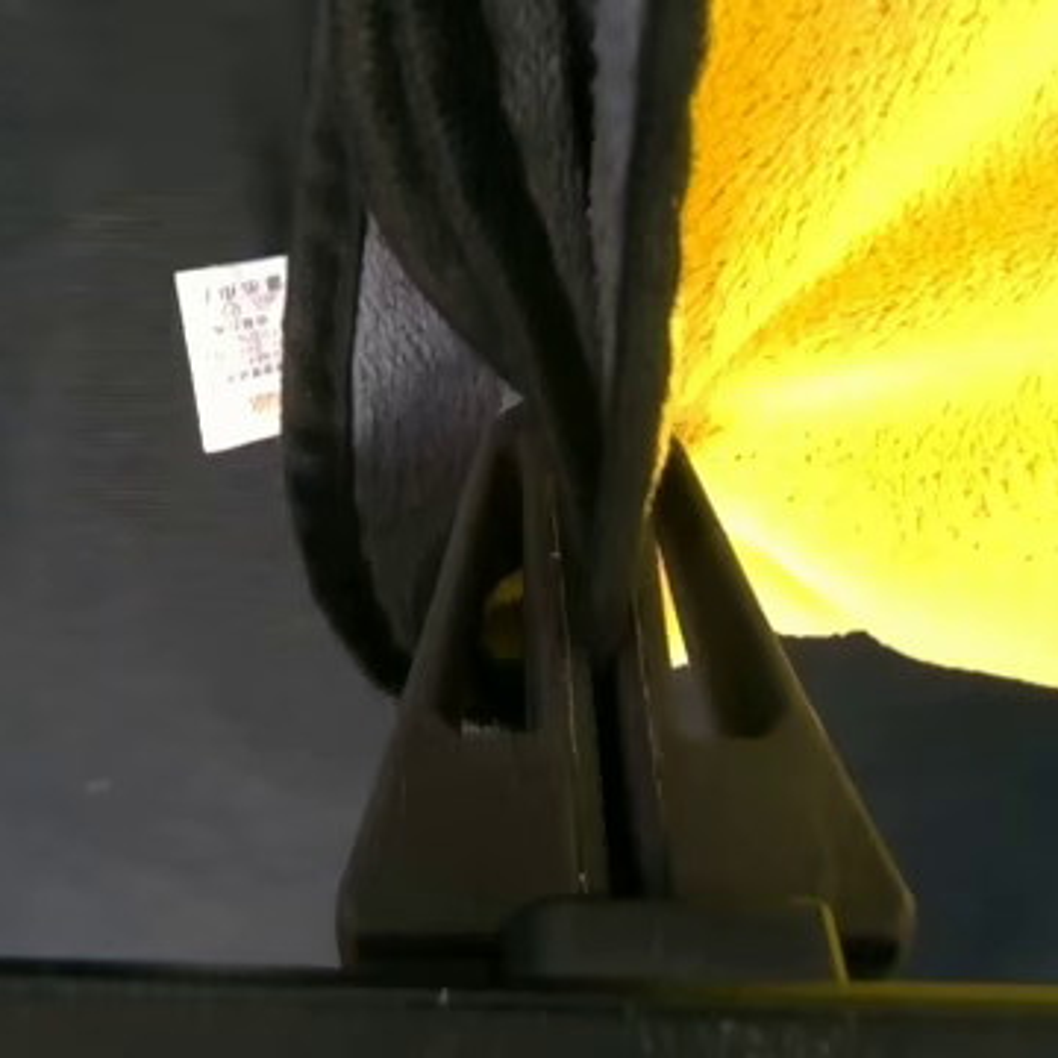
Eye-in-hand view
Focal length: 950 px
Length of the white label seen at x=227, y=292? approximately 2.8 cm
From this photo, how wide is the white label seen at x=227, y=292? approximately 1.5 cm
